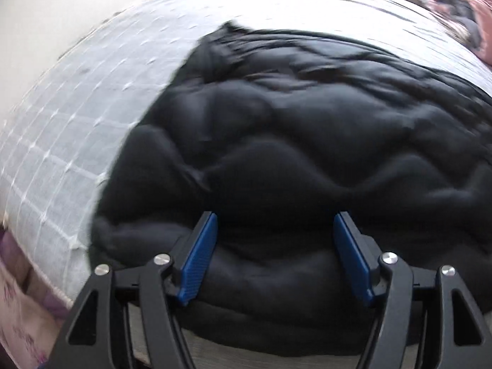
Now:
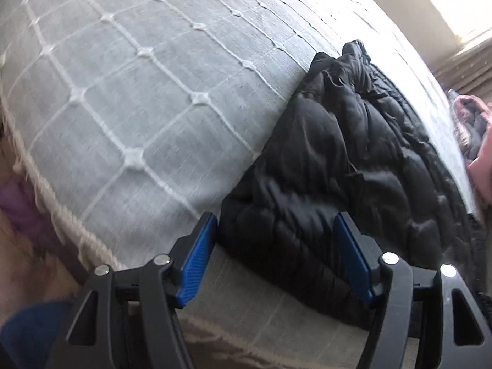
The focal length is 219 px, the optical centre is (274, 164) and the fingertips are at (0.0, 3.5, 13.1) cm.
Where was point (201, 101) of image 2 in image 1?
[101, 180]
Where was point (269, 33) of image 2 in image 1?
[156, 81]
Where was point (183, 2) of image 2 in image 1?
[87, 108]
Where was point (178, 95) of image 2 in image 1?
[89, 184]
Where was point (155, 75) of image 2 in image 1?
[76, 178]
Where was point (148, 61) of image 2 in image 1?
[71, 171]
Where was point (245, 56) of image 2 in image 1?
[133, 119]
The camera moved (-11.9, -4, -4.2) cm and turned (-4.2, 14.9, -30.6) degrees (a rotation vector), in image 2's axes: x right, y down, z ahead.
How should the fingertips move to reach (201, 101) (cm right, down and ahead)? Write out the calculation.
Match in image 1: (101, 180)
Lens distortion: too large to triangulate
Depth ≈ 14.9 cm
Right of the camera ≈ -5.3 cm
Down from the camera ≈ -4.6 cm
From the fingertips = (right, down, depth) − fingertips = (-5.3, -4.6, 14.9) − (0.0, 3.5, 13.1) = (-5.3, -8.1, 1.8) cm
Is that point where the fingertips would close? no
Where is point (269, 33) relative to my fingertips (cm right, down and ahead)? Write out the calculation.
Match in image 1: (156, 81)
Lens distortion: too large to triangulate
Depth ≈ 22.8 cm
Right of the camera ≈ -0.6 cm
Down from the camera ≈ -15.7 cm
From the fingertips = (right, down, depth) − fingertips = (-0.6, -15.7, 22.8) − (0.0, 3.5, 13.1) = (-0.6, -19.2, 9.7) cm
Is that point where the fingertips would close? no
